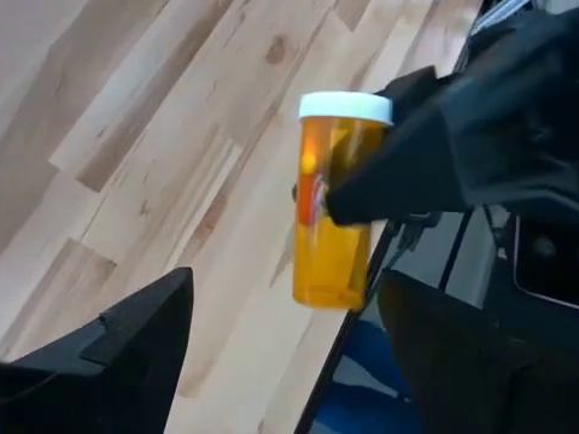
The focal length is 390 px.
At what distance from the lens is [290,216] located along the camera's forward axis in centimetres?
42.2

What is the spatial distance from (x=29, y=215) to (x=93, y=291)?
0.075 metres

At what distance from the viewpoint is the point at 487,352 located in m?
0.069

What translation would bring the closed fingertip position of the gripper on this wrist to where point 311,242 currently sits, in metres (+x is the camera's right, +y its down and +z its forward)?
(0.006, -0.012, 0.013)

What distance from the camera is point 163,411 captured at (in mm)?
81

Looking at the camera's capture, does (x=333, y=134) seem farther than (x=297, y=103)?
No

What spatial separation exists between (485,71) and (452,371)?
3.27 inches

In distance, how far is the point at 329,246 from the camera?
12.2 cm

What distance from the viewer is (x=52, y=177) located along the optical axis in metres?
0.277

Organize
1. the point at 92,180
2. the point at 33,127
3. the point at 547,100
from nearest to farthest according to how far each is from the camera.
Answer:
the point at 547,100
the point at 33,127
the point at 92,180

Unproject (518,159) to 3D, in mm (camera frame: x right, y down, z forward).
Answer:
(68, -17, 121)

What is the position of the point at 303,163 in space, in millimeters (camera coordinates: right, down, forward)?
(4, -17, 123)

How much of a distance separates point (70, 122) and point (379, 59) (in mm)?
377

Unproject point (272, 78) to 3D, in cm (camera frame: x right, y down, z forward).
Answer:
(-1.8, -14.1, 40.0)

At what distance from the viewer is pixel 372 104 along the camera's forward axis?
11.8 centimetres

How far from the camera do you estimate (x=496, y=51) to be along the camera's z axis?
11.9 cm

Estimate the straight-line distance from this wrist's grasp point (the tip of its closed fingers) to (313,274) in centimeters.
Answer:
1.5

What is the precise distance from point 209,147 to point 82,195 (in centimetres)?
12.0

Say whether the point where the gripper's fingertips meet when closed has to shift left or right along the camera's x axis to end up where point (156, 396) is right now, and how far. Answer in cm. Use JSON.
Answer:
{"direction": "left", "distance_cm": 2.7}

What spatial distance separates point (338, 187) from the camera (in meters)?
0.116

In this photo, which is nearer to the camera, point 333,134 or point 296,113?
point 333,134

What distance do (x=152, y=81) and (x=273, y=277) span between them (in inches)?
8.74

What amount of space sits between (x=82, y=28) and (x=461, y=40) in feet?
1.824

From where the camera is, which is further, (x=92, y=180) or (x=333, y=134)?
(x=92, y=180)

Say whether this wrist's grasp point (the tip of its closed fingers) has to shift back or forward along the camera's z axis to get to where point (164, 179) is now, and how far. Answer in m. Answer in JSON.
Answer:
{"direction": "forward", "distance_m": 0.223}

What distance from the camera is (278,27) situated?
0.404 m

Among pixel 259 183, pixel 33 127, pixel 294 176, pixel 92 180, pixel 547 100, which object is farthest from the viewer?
pixel 294 176
